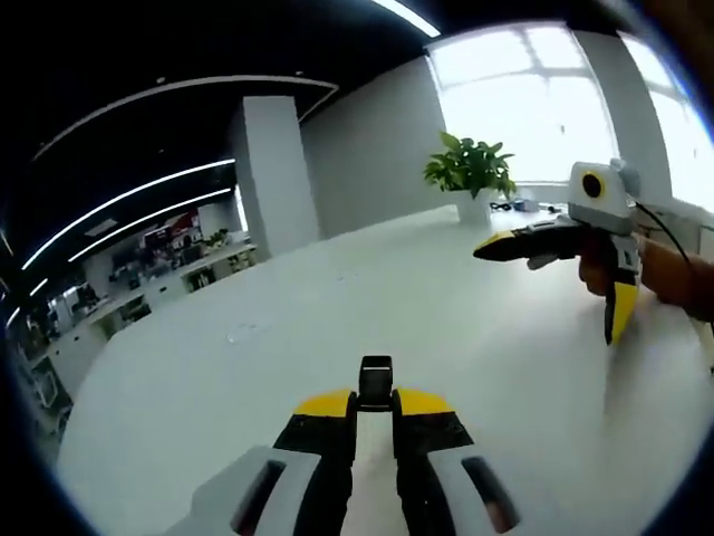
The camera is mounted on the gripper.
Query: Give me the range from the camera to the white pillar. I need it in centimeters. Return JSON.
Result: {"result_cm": 224.3}
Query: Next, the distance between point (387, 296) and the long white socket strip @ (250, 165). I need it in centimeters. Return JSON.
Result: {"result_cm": null}
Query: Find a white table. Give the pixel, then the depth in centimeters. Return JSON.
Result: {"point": [257, 335], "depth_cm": 30.8}
